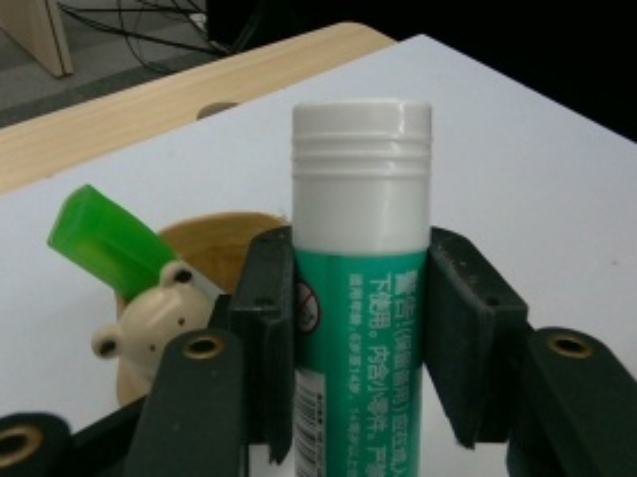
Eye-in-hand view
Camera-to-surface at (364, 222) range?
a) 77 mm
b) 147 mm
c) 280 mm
a)
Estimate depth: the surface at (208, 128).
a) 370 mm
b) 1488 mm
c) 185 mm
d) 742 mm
a)
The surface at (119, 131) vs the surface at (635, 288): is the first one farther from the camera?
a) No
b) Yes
b)
